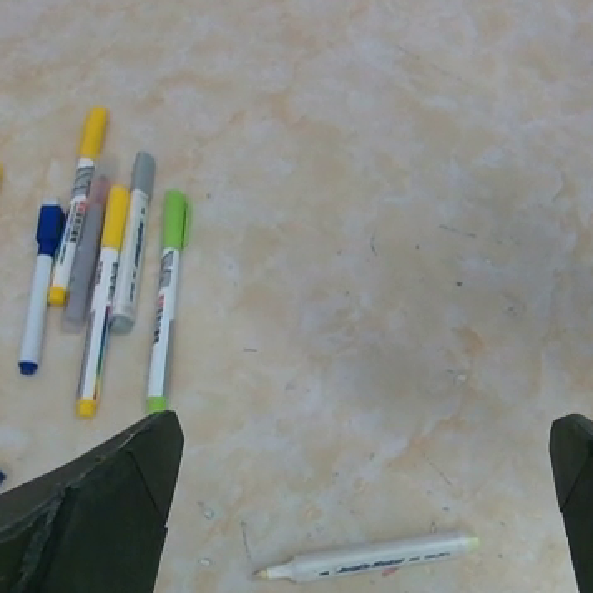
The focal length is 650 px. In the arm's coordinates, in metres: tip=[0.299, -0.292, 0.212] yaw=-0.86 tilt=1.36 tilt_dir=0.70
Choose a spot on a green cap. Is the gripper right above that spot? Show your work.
Green cap: at (176, 210)
Going straight down, the gripper lands at: (348, 568)
Offset right in the image ≈ -0.108 m
Offset up in the image ≈ 0.203 m
Image right, in the arm's axes = (cos(yaw), sin(yaw)) = (cos(-0.86), sin(-0.86)) = (0.652, -0.758)
Image up, in the arm's axes = (-sin(yaw), cos(yaw)) = (0.758, 0.652)
Move = offset right × image right + offset up × image up = -0.108 × (0.652, -0.758) + 0.203 × (0.758, 0.652) = (0.083, 0.214) m
Goal = tip + move = (0.299, -0.292) + (0.083, 0.214) = (0.382, -0.078) m
Distance to move = √(0.083² + 0.214²) = 0.230 m
Lined up (within 0.02 m)? 0.230 ≥ 0.02, so no
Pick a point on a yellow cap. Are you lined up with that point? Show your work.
Yellow cap: at (95, 127)
Going straight down, the gripper lands at: (348, 568)
Offset right in the image ≈ -0.168 m
Offset up in the image ≈ 0.263 m
Image right, in the arm's axes = (cos(yaw), sin(yaw)) = (cos(-0.86), sin(-0.86)) = (0.652, -0.758)
Image up, in the arm's axes = (-sin(yaw), cos(yaw)) = (0.758, 0.652)
Move = offset right × image right + offset up × image up = -0.168 × (0.652, -0.758) + 0.263 × (0.758, 0.652) = (0.090, 0.299) m
Goal = tip + move = (0.299, -0.292) + (0.090, 0.299) = (0.389, 0.007) m
Distance to move = √(0.090² + 0.299²) = 0.312 m
Lined up (within 0.02 m)? 0.312 ≥ 0.02, so no
